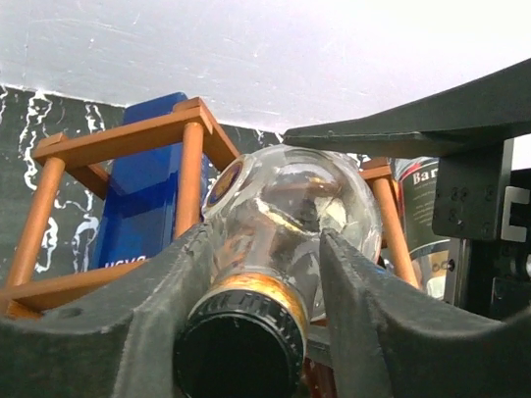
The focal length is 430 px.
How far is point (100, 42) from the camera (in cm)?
48.0
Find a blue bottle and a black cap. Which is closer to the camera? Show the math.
Blue bottle: at (147, 192), depth ≈ 31.1 cm
Black cap: at (240, 359), depth ≈ 9.5 cm
Compare the depths: 9.5 < 31.1
Closer to the camera: black cap
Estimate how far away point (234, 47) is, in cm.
52.9
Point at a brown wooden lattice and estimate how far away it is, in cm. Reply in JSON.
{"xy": [191, 129], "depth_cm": 26.8}
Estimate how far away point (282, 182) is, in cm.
17.9
